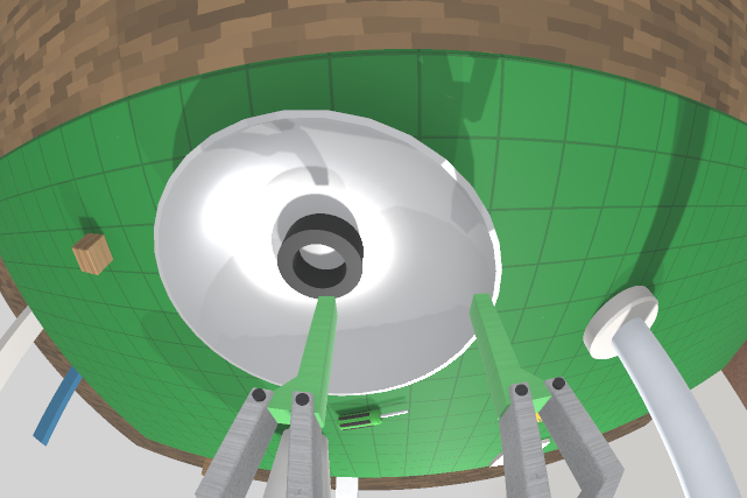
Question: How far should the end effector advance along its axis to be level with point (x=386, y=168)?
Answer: 5.2 cm.

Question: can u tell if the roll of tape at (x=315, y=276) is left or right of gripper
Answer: Left.

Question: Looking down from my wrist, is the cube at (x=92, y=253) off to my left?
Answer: Yep.

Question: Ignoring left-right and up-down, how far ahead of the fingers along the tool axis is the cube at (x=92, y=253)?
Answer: 4.1 cm.

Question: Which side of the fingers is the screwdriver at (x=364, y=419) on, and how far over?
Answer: Left: 3.2 cm.

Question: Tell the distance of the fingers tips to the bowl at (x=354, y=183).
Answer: 7.3 cm.

